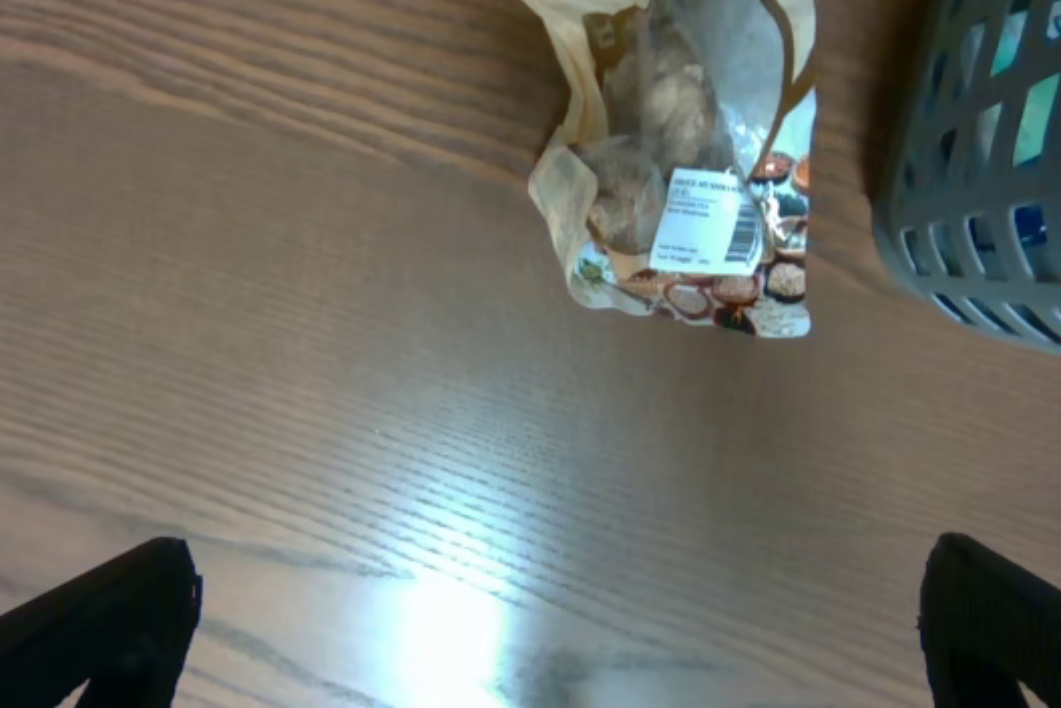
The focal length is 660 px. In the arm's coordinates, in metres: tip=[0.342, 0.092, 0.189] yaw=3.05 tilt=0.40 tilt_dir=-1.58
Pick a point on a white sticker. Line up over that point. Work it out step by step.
White sticker: pixel (710, 226)
Going straight down, the gripper lands at: (521, 396)
Gap right in the picture ≈ 0.075 m
Gap up in the picture ≈ 0.072 m
Picture right, in the arm's axes = (cos(yaw), sin(yaw)) = (cos(3.05), sin(3.05)) = (-0.996, 0.091)
Picture up, in the arm's axes = (-sin(yaw), cos(yaw)) = (-0.091, -0.996)
Move = gap right × picture right + gap up × picture up = 0.075 × (-0.996, 0.091) + 0.072 × (-0.091, -0.996) = (-0.081, -0.065) m
Goal = tip + move = (0.342, 0.092) + (-0.081, -0.065) = (0.261, 0.027) m
Distance to move = √((-0.081)² + (-0.065)²) = 0.104 m
Lined up to begin with (within 0.02 m)? 0.104 ≥ 0.02, so no
